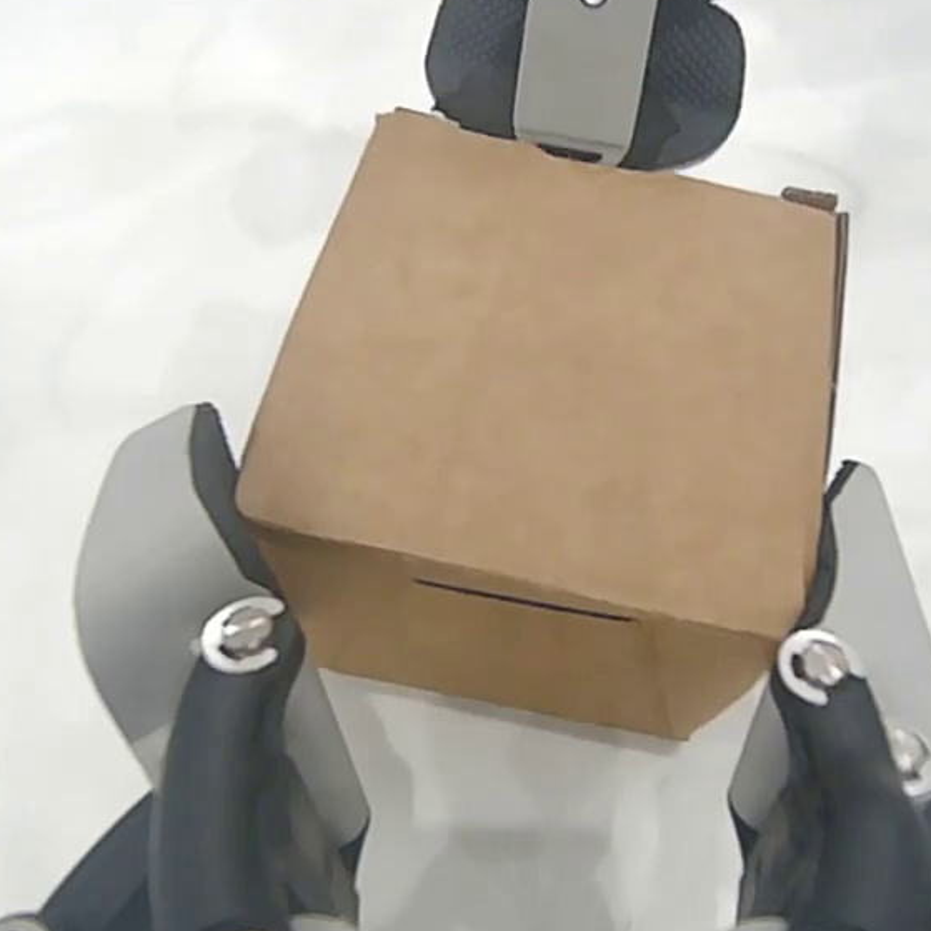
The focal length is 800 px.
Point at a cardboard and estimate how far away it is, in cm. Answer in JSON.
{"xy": [532, 470], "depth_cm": 10.6}
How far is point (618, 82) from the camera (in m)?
0.130
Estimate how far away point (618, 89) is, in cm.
13.0
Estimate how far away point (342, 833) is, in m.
0.094
